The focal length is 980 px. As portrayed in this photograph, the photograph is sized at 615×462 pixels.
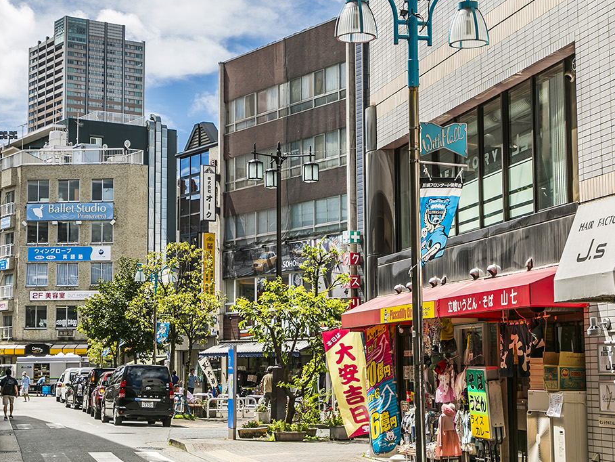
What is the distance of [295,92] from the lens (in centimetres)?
4750

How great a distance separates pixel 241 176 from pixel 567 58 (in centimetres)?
3846

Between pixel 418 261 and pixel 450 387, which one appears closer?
pixel 418 261

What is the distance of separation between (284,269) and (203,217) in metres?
7.60

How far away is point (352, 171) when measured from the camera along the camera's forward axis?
41711 millimetres

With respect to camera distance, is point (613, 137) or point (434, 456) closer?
point (613, 137)

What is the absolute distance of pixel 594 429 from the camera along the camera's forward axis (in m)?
12.0

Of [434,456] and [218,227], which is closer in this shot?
[434,456]

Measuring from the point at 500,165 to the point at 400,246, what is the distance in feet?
13.2

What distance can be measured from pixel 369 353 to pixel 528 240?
4.78 meters

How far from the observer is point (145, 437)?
81.9ft

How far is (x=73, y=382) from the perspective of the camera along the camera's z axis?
152 ft

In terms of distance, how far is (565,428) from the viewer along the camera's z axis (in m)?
12.0

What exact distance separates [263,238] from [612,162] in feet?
123

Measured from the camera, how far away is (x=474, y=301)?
42.0 ft

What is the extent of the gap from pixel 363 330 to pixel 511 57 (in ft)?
19.5

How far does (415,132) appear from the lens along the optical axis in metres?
10.6

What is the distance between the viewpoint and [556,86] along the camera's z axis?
13518 millimetres

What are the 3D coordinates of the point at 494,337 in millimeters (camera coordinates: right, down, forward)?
(2833, 1606, 15103)

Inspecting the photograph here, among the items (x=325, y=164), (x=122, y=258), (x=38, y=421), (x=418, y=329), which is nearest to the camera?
(x=418, y=329)

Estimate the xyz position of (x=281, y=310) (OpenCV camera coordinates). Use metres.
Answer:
(-0.67, 2.01, 24.71)

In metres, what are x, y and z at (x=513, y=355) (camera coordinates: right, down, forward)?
(2.90, 1.76, 14.08)

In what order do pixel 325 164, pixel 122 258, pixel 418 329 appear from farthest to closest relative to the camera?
pixel 122 258
pixel 325 164
pixel 418 329
